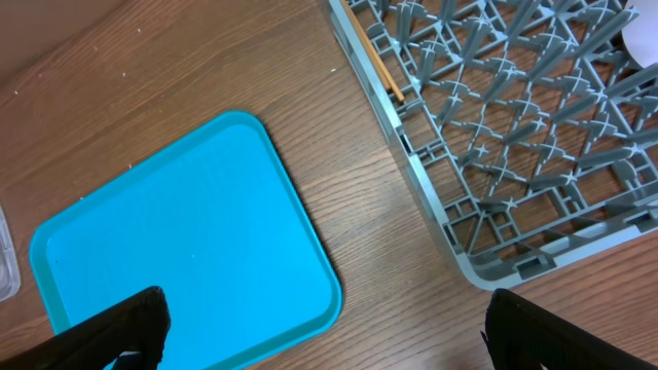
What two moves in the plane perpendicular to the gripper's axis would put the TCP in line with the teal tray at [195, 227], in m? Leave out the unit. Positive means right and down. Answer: [-0.179, +0.172]
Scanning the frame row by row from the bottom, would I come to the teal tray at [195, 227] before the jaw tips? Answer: no
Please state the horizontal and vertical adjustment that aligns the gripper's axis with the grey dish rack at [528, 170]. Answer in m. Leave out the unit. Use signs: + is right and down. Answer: [+0.222, +0.067]
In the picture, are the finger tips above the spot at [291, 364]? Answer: yes
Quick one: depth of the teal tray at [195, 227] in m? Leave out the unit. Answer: 0.454
